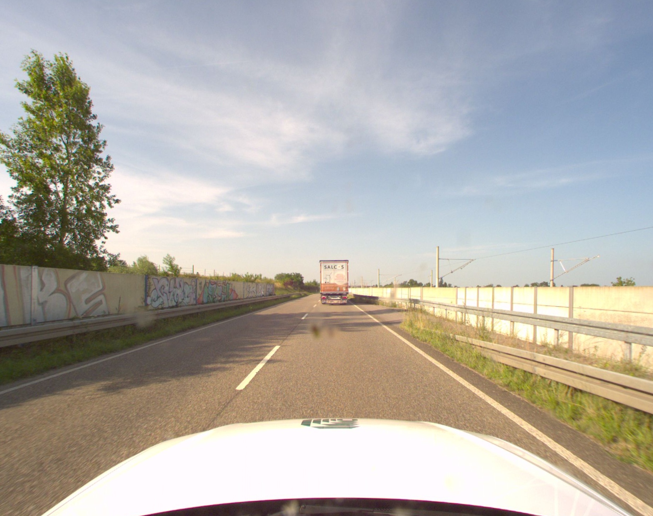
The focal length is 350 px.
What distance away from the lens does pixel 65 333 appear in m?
7.78

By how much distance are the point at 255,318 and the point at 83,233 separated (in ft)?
28.3

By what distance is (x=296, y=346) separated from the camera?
8.84 meters

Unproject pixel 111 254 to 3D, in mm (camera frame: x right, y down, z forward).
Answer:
(-10538, -160, 16942)

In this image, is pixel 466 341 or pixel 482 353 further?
pixel 466 341

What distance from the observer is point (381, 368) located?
6239mm

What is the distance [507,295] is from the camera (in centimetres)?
2239

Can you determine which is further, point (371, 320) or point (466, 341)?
point (371, 320)

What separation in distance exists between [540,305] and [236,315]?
16788 millimetres

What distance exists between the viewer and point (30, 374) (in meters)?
5.97

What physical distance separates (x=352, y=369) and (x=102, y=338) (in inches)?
279

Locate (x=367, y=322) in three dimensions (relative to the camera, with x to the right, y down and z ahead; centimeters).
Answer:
(179, 276, 1479)

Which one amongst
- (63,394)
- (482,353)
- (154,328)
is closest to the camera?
(63,394)

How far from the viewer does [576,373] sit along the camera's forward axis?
4.19 meters

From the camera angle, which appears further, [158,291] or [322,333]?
[158,291]

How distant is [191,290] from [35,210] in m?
8.42

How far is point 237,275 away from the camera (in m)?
47.1

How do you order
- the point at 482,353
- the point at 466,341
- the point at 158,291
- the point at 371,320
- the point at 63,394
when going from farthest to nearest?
the point at 158,291, the point at 371,320, the point at 466,341, the point at 482,353, the point at 63,394

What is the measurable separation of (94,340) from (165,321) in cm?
417

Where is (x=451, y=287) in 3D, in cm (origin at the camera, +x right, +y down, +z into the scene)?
(1177, 277, 3237)

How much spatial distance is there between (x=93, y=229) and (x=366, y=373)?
1624cm

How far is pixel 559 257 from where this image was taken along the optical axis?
124 feet

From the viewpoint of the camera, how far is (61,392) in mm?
5040
